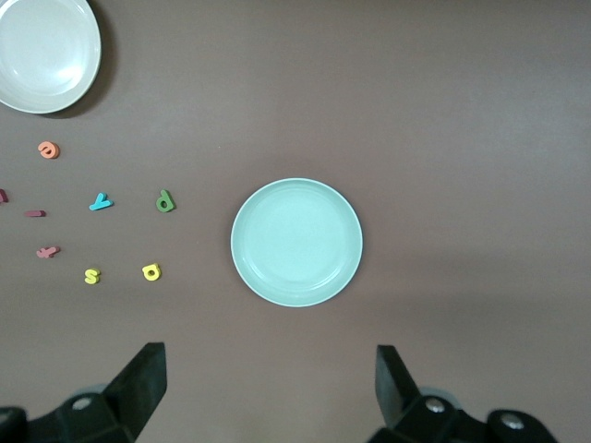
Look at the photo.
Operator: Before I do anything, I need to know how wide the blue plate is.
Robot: Roughly 7.8 in.
